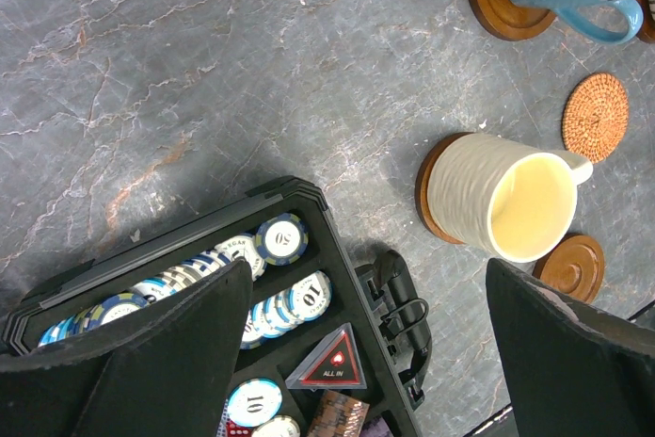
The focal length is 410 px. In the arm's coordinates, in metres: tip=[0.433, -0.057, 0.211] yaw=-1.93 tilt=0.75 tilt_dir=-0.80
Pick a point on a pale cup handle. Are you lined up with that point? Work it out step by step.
Pale cup handle: pixel (580, 164)
Where the gripper would land, going straight down: (288, 199)
Error right in the picture ~ 0.244 m
Error up in the picture ~ 0.017 m
Picture right, in the arm's axes = (cos(yaw), sin(yaw)) = (cos(-1.93), sin(-1.93)) = (-0.352, -0.936)
Picture up, in the arm's axes = (-sin(yaw), cos(yaw)) = (0.936, -0.352)
Move = error right * picture right + error up * picture up = 0.244 * (-0.352, -0.936) + 0.017 * (0.936, -0.352) = (-0.070, -0.234) m
Target = tip + move = (0.433, -0.057) + (-0.070, -0.234) = (0.363, -0.291) m
Distance to move = sqrt((-0.070)**2 + (-0.234)**2) = 0.244 m
Lined up (within 0.02 m)? 0.244 >= 0.02, so no
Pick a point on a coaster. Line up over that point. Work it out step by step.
Coaster: pixel (596, 109)
Where the gripper would land, going straight down: (288, 199)
Error right in the picture ~ 0.349 m
Error up in the picture ~ 0.066 m
Picture right, in the arm's axes = (cos(yaw), sin(yaw)) = (cos(-1.93), sin(-1.93)) = (-0.352, -0.936)
Picture up, in the arm's axes = (-sin(yaw), cos(yaw)) = (0.936, -0.352)
Move = error right * picture right + error up * picture up = 0.349 * (-0.352, -0.936) + 0.066 * (0.936, -0.352) = (-0.061, -0.350) m
Target = tip + move = (0.433, -0.057) + (-0.061, -0.350) = (0.372, -0.407) m
Distance to move = sqrt((-0.061)**2 + (-0.350)**2) = 0.355 m
Lined up before the move (within 0.02 m)? 0.355 >= 0.02, so no
